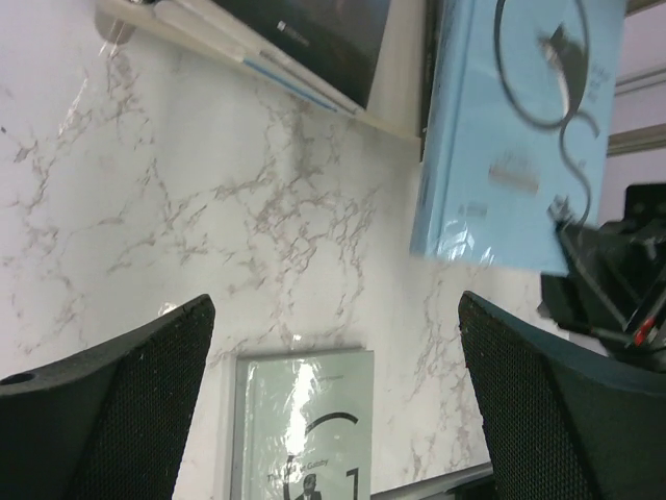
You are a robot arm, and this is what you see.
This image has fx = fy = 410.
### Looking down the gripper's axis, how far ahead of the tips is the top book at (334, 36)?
approx. 0.218 m

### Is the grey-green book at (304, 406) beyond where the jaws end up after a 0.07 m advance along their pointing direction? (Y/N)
N

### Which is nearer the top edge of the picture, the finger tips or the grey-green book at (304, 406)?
the finger tips

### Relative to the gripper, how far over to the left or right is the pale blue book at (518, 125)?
0.099 m to the right

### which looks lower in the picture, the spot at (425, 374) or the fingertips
the spot at (425, 374)

